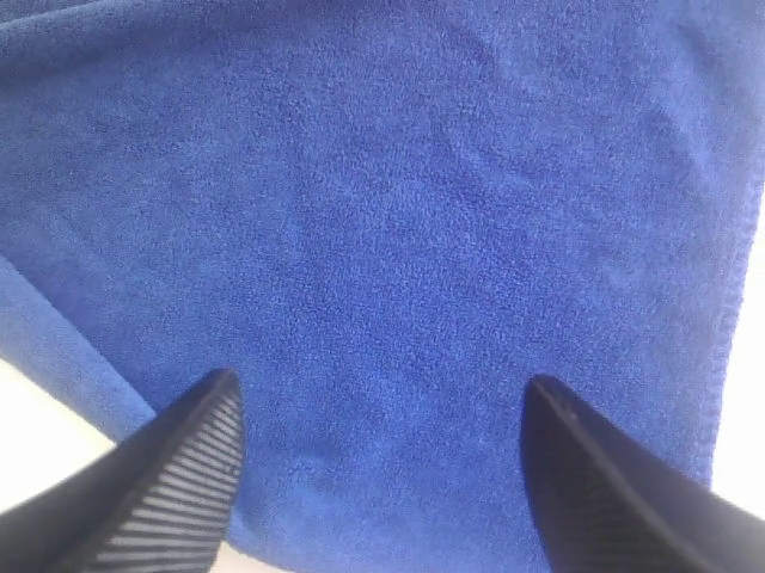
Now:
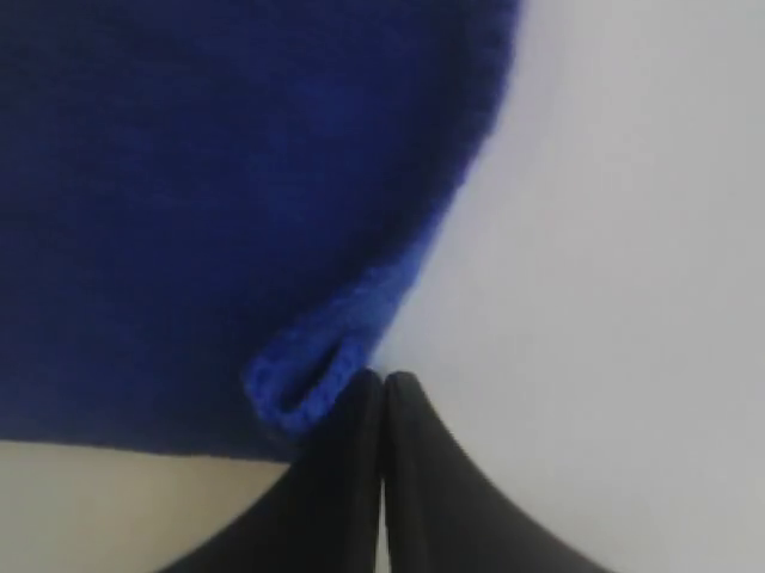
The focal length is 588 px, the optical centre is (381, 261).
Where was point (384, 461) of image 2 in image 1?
on the gripper
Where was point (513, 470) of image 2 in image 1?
out of view
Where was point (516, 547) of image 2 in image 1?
on the gripper
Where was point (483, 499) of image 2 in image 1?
on the gripper
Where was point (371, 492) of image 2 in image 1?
on the gripper
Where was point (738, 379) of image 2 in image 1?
out of view
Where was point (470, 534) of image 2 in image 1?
on the gripper
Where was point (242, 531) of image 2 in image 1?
on the gripper
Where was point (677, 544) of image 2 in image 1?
out of view
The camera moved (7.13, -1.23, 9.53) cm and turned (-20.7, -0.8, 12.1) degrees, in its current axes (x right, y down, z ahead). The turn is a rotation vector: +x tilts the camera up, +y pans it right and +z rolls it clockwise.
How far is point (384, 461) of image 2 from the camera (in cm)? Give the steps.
In image 1: it moves with the camera, so can't triangulate
Depth by eye: about 9.8 cm
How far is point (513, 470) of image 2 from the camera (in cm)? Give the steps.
In image 1: out of view, so can't triangulate
Depth by eye: about 14.3 cm
